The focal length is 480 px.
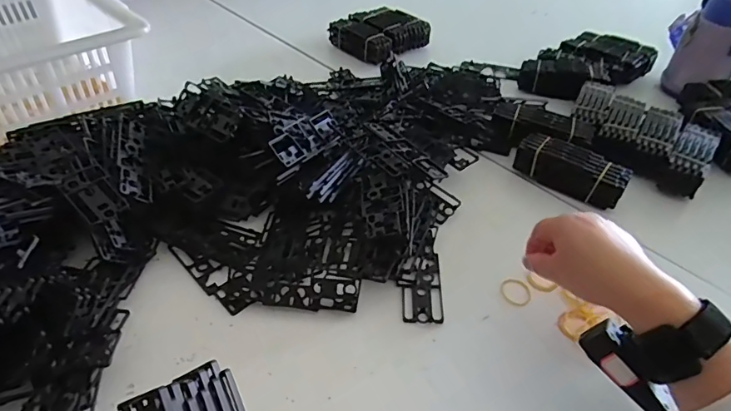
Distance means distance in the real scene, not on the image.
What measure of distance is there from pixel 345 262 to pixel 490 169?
0.247m

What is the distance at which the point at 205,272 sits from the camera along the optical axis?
49.1cm

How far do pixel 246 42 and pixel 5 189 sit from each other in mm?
582

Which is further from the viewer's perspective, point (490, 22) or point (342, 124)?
point (490, 22)

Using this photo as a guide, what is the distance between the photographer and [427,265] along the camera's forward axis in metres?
0.498

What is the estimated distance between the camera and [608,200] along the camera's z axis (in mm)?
572

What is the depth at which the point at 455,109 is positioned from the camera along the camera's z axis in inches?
27.28

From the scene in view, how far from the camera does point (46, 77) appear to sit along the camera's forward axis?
0.727 metres

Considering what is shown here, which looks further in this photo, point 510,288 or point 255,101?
point 255,101

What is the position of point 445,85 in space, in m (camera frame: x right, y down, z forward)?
(0.122, -0.184, 0.740)

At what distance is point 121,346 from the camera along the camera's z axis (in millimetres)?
426

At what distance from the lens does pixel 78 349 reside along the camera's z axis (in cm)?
38.8

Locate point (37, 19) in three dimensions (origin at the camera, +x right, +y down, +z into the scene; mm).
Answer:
(-555, -315, 818)

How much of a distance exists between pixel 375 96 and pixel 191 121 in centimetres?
26.7

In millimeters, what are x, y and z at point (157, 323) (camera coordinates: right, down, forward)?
(-192, 109, 446)

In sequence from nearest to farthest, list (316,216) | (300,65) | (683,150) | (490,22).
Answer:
(316,216)
(683,150)
(300,65)
(490,22)

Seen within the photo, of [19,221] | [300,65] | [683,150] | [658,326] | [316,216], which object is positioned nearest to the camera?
[658,326]

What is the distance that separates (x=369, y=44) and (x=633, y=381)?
65.0 centimetres

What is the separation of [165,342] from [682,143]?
0.641m

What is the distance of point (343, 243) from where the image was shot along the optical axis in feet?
1.681

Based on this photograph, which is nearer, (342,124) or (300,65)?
(342,124)

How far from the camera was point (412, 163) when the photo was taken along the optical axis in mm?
549

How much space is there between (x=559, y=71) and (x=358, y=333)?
21.45 inches
